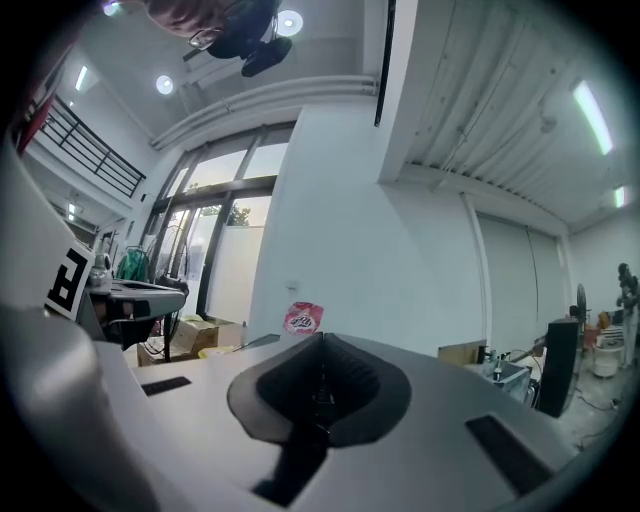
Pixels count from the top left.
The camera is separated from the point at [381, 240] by one hundred forty-three centimetres.
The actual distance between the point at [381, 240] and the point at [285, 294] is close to one hundred six centimetres.
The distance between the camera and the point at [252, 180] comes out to two hundred eleven centimetres.
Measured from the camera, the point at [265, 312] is one hundred thirty-two centimetres away.
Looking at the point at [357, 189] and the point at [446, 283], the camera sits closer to the point at [446, 283].
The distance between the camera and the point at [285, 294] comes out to one hundred thirty-five centimetres.
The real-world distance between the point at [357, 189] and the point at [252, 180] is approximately one hundred sixty-six centimetres.
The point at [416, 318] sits one hundred twenty-two centimetres from the camera.
